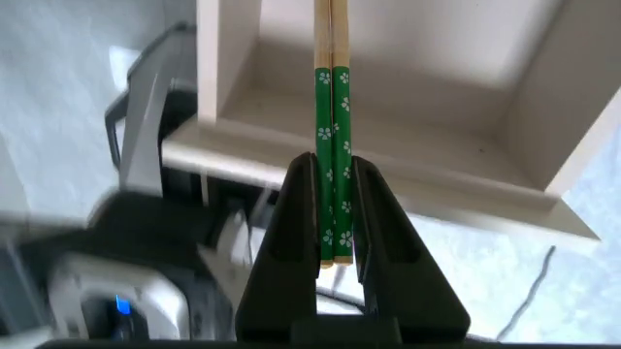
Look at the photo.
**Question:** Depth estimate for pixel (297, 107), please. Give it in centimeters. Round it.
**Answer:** 37 cm.

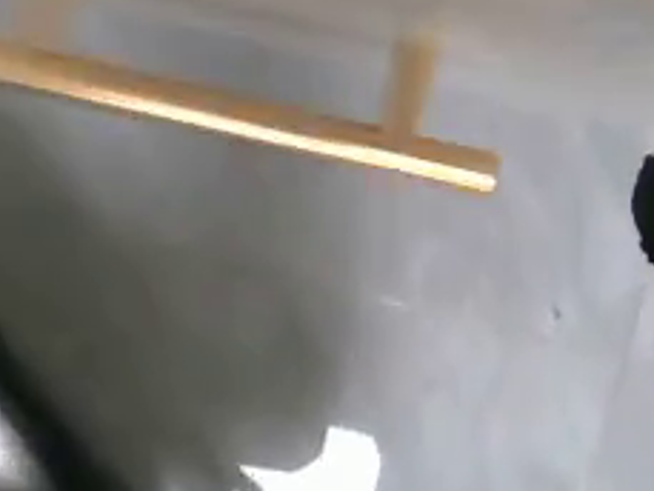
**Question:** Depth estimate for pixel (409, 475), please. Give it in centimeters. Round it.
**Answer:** 67 cm.

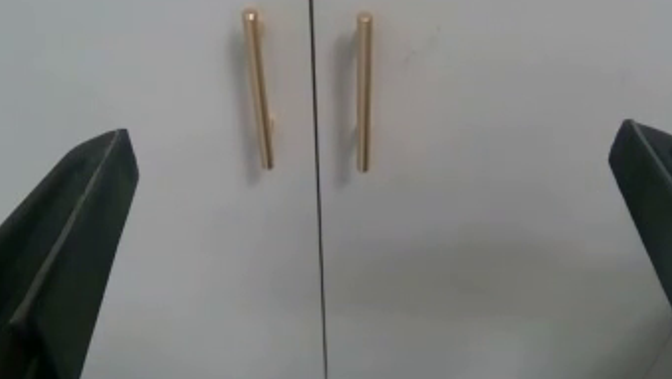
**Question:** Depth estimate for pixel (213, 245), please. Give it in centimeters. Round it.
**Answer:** 59 cm.

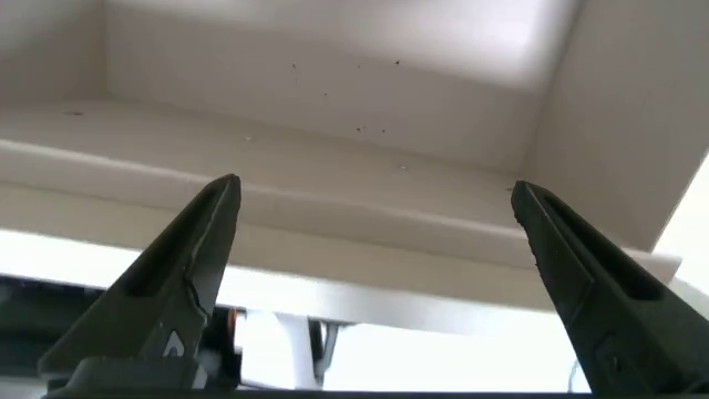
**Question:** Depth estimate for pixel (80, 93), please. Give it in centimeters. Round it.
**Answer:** 23 cm.

